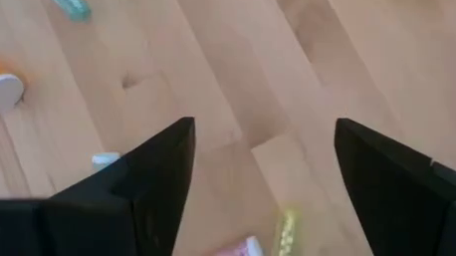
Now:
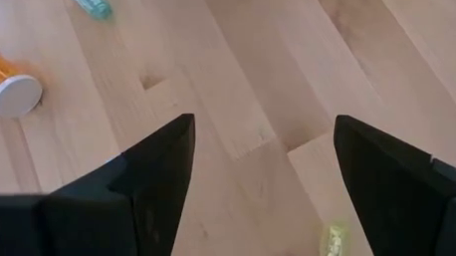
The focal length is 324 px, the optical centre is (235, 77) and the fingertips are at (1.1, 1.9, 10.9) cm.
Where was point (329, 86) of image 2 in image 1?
[288, 91]
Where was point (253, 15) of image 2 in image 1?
[226, 25]
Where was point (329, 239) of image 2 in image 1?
[284, 221]
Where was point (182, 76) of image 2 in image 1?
[159, 77]
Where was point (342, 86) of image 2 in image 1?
[299, 92]
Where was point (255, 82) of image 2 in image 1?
[225, 86]
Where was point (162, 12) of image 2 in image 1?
[140, 16]
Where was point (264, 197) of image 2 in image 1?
[229, 187]
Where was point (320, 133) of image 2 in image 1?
[279, 133]
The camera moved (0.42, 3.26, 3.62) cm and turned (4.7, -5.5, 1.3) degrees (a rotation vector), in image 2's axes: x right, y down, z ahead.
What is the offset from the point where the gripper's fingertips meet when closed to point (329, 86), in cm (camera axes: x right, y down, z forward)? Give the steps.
Same point in image 1: (288, 91)
Lens distortion: small
With the camera's turn undone = (288, 91) rotated by (-4.7, 5.5, -1.3) degrees = (322, 117)
Disparity in y = 117 - 86 = 31 px
Pixels from centre = 117 - 77 = 40 px
Depth = (focal length * move down - pixels from centre * move ahead) / disparity = (324 * 3.26 - 40 * 3.62) / 31 = (1056.24 - 144.8) / 31 = 911.44 / 31 = 29.4 cm
Right of the camera = (x - centre x) * depth / focal length = (329 - 235) * 29.4 / 324 = 8.5 cm
Down from the camera = (y - centre y) * depth / focal length = (86 - 77) * 29.4 / 324 = 0.8 cm
Offset = (right, down, depth) - fingertips = (8.5, 0.8, 29.4) - (1.1, 1.9, 10.9) = (7.4, -1.1, 18.5) cm
Between the fingers? no
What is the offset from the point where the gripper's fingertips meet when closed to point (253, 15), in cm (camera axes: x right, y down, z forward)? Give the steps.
Same point in image 1: (226, 25)
Lens distortion: small
With the camera's turn undone = (226, 25) rotated by (-4.7, 5.5, -1.3) degrees = (256, 52)
Disparity in y = 52 - 15 = 37 px
Pixels from centre = 52 - 77 = -25 px
Depth = (focal length * move down - pixels from centre * move ahead) / disparity = (324 * 3.26 - (-25) * 3.62) / 37 = (1056.24 - (-90.5)) / 37 = 1146.74 / 37 = 31.0 cm
Right of the camera = (x - centre x) * depth / focal length = (253 - 235) * 31.0 / 324 = 1.7 cm
Down from the camera = (y - centre y) * depth / focal length = (15 - 77) * 31.0 / 324 = -5.9 cm
Offset = (right, down, depth) - fingertips = (1.7, -5.9, 31.0) - (1.1, 1.9, 10.9) = (0.6, -7.8, 20.1) cm
Between the fingers? no
